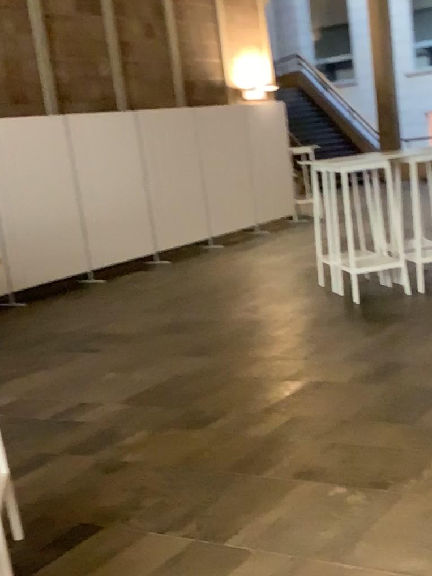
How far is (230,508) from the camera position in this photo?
3592 millimetres

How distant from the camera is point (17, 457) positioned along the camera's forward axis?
4.47 meters

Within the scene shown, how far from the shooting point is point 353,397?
15.6ft

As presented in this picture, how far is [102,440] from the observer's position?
458 centimetres

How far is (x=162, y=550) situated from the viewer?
3307 millimetres
